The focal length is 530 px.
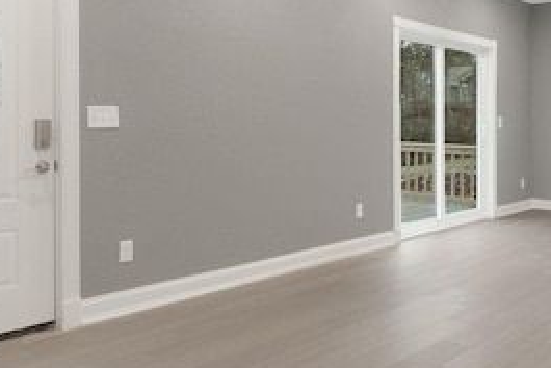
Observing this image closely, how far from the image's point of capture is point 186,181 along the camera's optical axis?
3689mm

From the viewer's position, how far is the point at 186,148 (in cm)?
367

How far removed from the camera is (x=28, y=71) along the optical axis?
317 cm

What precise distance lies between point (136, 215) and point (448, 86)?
3.82m

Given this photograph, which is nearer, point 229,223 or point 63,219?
point 63,219

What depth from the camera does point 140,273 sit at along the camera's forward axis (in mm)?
3552

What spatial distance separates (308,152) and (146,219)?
1.40 m

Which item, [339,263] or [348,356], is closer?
[348,356]

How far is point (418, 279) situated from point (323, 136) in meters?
1.41

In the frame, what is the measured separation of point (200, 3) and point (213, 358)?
226cm

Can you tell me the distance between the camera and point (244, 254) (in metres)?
4.02

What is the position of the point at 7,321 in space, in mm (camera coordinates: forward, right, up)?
(3231, -1355, -702)

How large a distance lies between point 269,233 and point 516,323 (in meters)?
1.92

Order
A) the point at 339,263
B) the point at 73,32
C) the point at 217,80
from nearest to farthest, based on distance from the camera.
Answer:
1. the point at 73,32
2. the point at 217,80
3. the point at 339,263

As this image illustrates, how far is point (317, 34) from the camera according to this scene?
14.1 feet

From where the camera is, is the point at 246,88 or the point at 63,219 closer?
the point at 63,219

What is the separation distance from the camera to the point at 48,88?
3225 mm

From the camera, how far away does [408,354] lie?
2.64 metres

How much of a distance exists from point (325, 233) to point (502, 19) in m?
3.83

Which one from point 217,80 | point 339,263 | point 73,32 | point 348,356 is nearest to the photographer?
point 348,356

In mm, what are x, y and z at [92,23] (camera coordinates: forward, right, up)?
(3274, -1014, 946)

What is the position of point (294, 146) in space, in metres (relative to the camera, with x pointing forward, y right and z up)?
(4.25, 0.19, 0.31)

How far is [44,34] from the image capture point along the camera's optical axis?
10.5 feet
